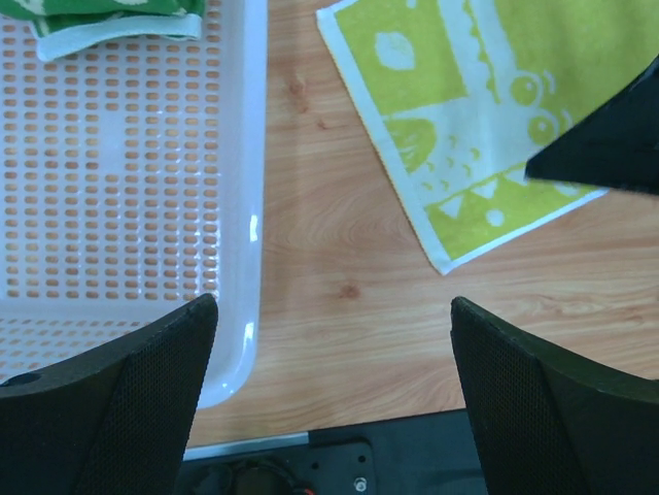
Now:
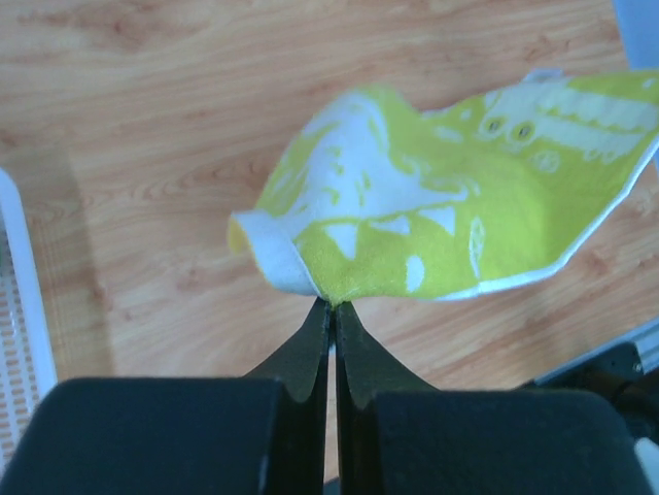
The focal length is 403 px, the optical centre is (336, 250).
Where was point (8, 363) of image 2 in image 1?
[187, 146]
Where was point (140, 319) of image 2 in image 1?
[335, 132]
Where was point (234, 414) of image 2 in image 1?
on the gripper
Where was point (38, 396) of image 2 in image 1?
[213, 189]
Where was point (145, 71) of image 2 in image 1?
out of view
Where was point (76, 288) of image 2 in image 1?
[272, 76]
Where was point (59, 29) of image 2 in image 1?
out of view
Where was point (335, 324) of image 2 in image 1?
on the gripper
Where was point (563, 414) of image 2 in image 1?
on the gripper
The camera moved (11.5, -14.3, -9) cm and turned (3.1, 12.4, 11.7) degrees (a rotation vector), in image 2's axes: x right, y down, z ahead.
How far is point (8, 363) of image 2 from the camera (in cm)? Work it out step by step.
Match in image 1: (187, 146)
Lens distortion: small
With the camera's turn undone = (187, 146) rotated by (-3.1, -12.4, -11.7) degrees = (62, 203)
Parallax in y = 203 - 363 = -160 px
Pixels from centre = 203 - 250 = -47 px
Depth = (focal length * move down - pixels from centre * move ahead) / parallax = (403 * (-14.3) - (-47) * (-9)) / (-160) = (-5762.9 - 423) / (-160) = -6185.9 / (-160) = 38.7 cm
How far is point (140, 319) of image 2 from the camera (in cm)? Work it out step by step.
Match in image 1: (335, 132)
Lens distortion: small
With the camera's turn undone = (335, 132) rotated by (-3.1, -12.4, -11.7) degrees = (225, 164)
Parallax in y = 164 - 319 = -155 px
Pixels from centre = 164 - 250 = -86 px
Depth = (focal length * move down - pixels from centre * move ahead) / parallax = (403 * (-14.3) - (-86) * (-9)) / (-155) = (-5762.9 - 774) / (-155) = -6536.9 / (-155) = 42.2 cm
